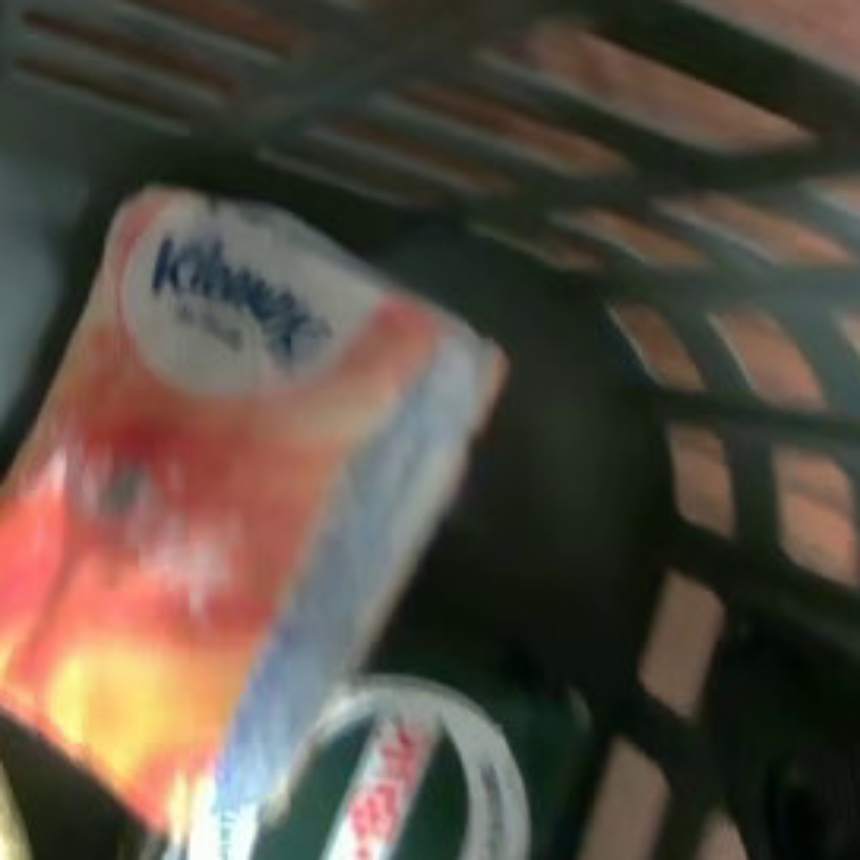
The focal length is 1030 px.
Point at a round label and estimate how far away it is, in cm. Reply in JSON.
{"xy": [245, 305], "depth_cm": 13.4}
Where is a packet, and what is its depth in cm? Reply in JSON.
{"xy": [232, 485], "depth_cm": 13.0}
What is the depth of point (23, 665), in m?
0.13
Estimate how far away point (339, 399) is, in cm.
12.9
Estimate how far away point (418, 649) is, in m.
0.17
